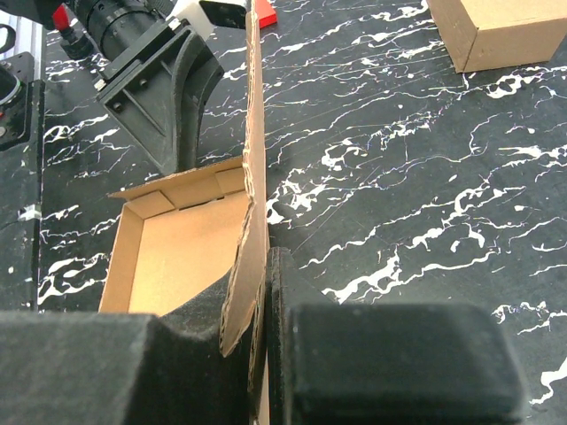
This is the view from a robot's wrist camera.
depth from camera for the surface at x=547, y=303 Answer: 26.0 centimeters
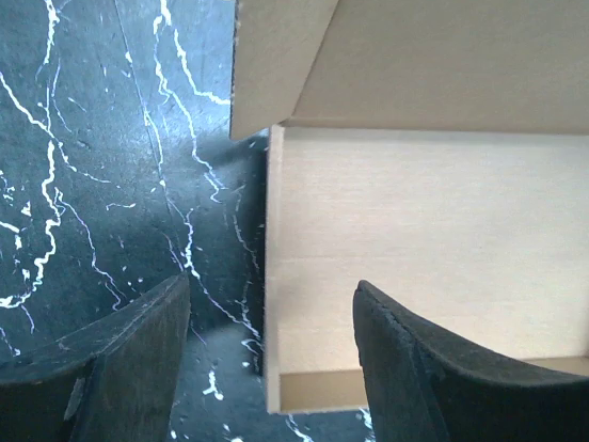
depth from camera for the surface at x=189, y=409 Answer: 20.8 centimeters
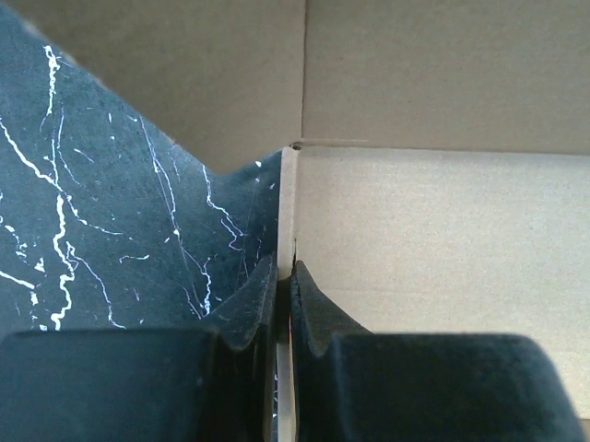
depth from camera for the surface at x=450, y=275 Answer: 16.9 centimeters
